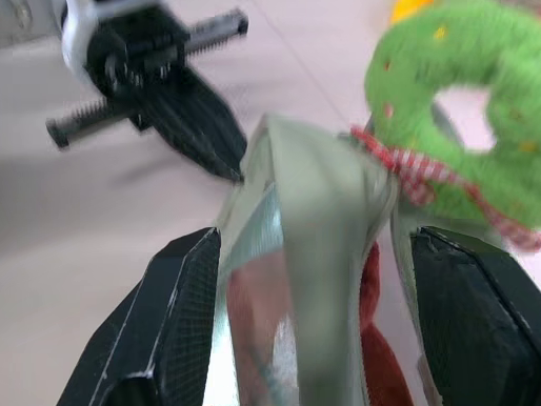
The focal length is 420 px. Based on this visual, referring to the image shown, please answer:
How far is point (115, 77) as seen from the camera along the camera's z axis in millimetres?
214

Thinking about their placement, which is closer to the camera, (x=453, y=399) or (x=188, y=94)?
(x=453, y=399)

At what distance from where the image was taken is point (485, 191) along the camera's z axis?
0.136 meters

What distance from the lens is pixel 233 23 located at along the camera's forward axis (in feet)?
0.810

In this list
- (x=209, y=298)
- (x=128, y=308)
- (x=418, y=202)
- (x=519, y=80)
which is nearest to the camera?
(x=128, y=308)

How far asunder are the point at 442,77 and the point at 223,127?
4.48 inches

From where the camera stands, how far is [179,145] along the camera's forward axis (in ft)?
0.703

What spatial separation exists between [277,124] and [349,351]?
0.087 metres

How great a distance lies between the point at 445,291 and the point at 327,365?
40 mm

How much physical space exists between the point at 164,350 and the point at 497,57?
124 mm

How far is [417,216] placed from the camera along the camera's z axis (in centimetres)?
15.0

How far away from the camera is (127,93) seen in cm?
21.5

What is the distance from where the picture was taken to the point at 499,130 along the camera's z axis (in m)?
0.126

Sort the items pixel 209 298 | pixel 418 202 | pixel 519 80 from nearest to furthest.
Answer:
pixel 209 298 < pixel 519 80 < pixel 418 202

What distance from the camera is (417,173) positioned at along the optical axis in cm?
14.4

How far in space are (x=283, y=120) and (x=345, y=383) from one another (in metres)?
0.096

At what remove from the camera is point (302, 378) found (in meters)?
0.105

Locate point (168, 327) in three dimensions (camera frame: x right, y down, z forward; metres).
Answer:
(-0.016, 0.019, 0.064)

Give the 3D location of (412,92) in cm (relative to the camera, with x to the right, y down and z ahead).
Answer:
(4.9, -3.9, 14.1)

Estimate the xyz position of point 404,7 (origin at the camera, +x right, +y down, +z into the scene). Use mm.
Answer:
(154, -224, 463)

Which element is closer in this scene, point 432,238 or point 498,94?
point 432,238

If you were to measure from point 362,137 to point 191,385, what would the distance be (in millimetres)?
113

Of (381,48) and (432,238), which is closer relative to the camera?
(432,238)
